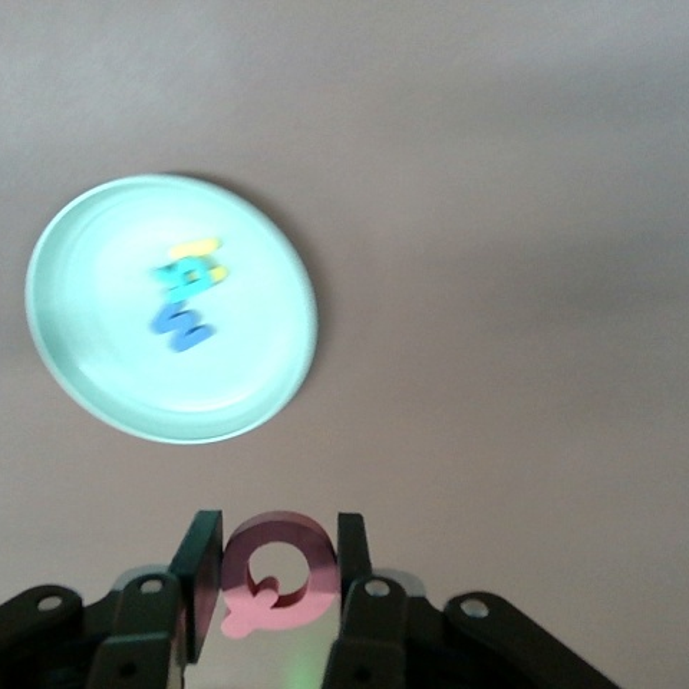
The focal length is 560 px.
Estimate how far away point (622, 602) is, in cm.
51.5
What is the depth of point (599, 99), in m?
0.335
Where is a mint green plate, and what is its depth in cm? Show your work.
Position in the image: (170, 381)
Edge pixels: (26, 309), (315, 309)
Span in pixels = 315 - 26 = 289 px
Physical span: about 20.0 cm
Distance from the camera = focal length * physical span / span in pixels = 560 * 20.0 / 289 = 38.8 cm
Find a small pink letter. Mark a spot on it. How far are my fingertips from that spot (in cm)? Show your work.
Where the fingertips would meet: at (278, 561), depth: about 16.4 cm
Small pink letter: at (256, 606), depth: about 14.9 cm
Ahead = object depth - fingertip depth = 14.9 - 16.4 = -1.5 cm
Right of the fingertips: about -0.5 cm
Down from the fingertips: about 0.6 cm
Straight-line distance = sqrt(ahead^2 + right^2 + down^2) = sqrt((-1.5)^2 + (-0.5)^2 + 0.6^2) = 1.7 cm
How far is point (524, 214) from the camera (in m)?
0.367
